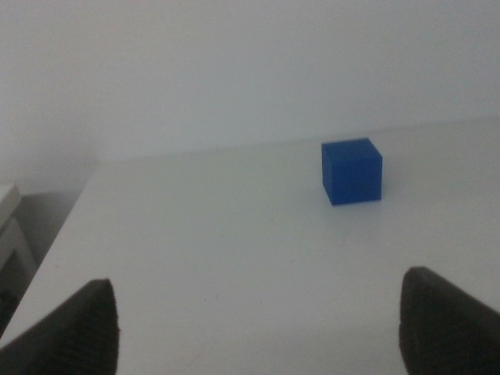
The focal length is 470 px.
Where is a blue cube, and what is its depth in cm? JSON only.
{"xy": [352, 160], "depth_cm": 46.3}
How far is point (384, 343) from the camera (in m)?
0.33
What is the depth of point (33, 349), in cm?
8.3
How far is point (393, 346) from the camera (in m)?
0.33
